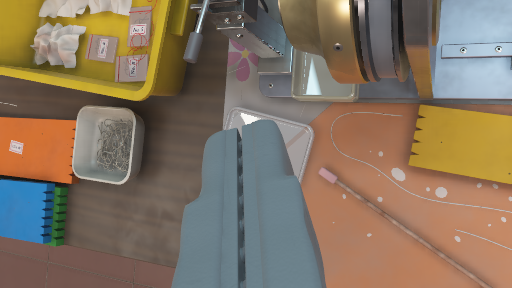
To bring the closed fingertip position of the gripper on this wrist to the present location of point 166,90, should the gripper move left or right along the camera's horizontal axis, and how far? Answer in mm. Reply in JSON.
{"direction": "left", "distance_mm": 87}

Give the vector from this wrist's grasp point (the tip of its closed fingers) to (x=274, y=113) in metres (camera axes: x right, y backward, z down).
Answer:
(0.021, -0.255, -0.023)

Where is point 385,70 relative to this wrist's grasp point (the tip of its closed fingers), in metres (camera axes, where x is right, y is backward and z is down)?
(0.074, -0.082, -0.034)

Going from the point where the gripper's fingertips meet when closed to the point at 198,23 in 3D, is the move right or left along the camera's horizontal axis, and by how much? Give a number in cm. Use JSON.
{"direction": "left", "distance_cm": 3.4}

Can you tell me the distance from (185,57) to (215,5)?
0.158ft

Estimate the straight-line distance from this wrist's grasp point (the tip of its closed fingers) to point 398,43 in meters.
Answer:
0.10

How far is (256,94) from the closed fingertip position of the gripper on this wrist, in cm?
26.7

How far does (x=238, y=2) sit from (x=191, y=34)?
4.0 cm

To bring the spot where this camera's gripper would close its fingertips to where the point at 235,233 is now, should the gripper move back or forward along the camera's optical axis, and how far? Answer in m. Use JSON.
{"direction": "back", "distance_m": 0.061}

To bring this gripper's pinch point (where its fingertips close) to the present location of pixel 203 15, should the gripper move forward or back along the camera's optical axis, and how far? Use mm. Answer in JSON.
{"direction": "forward", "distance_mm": 118}

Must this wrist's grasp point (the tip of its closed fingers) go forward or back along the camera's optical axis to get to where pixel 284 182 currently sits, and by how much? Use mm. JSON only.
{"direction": "back", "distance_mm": 53}

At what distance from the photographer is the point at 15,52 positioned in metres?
0.51

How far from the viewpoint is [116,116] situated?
1.549 ft

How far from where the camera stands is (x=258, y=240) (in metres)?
0.08

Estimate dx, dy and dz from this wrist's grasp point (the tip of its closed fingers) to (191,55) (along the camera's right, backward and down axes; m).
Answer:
(-0.038, -0.113, -0.049)

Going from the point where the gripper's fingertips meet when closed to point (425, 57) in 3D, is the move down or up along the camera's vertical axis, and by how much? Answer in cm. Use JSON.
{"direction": "up", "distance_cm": 3.8}

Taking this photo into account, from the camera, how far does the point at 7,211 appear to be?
512mm

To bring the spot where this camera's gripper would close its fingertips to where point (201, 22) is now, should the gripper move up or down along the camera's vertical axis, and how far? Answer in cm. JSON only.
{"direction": "up", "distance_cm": 7.1}

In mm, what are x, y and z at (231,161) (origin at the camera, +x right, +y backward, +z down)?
(-6, -109, 5)
